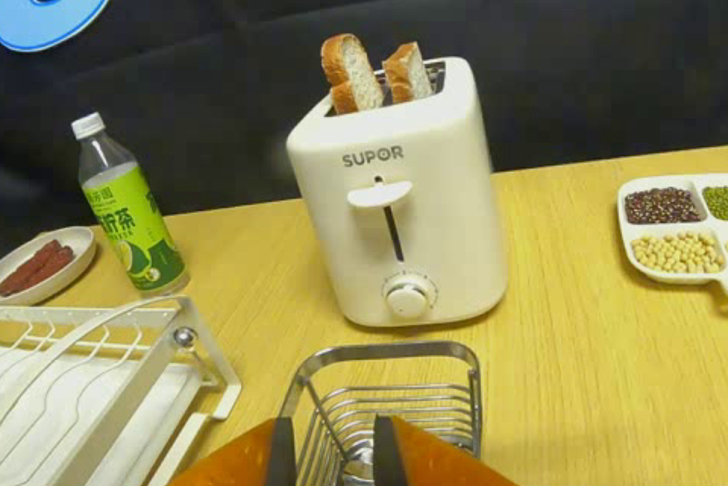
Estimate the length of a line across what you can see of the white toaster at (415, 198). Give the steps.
Actual size: about 11.4 cm
Opposite edges: (314, 227), (490, 177)
Size in the image = sqrt((490 - 314)^2 + (227 - 177)^2) = 183 px
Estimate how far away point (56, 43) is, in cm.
63.3
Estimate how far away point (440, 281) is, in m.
0.306
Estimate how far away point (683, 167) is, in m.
0.431
